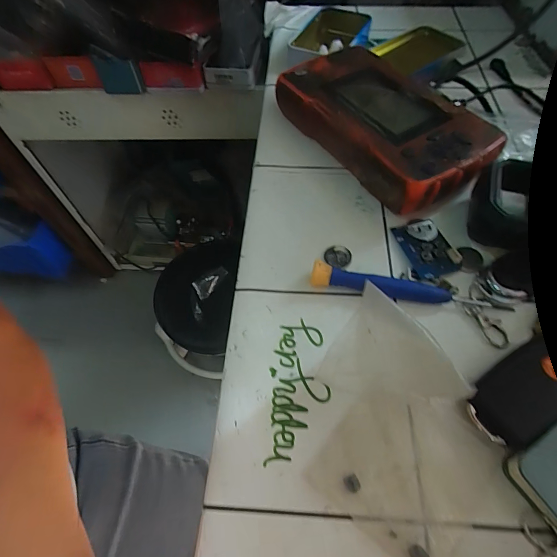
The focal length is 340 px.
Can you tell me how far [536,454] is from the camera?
0.158m

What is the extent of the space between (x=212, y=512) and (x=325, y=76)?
1.038 feet

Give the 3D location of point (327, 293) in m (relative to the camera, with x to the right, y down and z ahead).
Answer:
(0.032, 0.010, 0.223)

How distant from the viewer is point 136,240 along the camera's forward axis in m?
1.023

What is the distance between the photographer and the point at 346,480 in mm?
166

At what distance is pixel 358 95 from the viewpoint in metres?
0.268

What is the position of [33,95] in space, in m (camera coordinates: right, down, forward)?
(-0.438, -0.327, 0.615)

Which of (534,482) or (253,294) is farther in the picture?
(253,294)

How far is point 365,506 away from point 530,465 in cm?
7.7

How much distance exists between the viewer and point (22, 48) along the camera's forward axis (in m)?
0.555

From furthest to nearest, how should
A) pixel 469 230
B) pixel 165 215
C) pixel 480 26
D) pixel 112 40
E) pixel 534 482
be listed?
pixel 165 215, pixel 112 40, pixel 480 26, pixel 469 230, pixel 534 482

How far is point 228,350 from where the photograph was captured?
0.204 m

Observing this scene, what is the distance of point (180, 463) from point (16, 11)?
0.778m

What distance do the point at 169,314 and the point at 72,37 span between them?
53.0cm

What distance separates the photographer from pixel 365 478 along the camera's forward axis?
16.6 cm

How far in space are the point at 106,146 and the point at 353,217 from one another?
849 millimetres

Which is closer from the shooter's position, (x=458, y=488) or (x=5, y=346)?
(x=458, y=488)

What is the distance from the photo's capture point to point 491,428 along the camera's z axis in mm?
169

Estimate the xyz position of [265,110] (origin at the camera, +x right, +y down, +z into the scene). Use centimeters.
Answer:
(-1.2, -16.1, 33.1)

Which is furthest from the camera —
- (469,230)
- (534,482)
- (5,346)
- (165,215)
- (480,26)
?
(165,215)

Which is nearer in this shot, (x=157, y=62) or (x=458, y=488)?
(x=458, y=488)

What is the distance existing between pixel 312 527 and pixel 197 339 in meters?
0.610

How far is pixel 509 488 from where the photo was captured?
165 millimetres
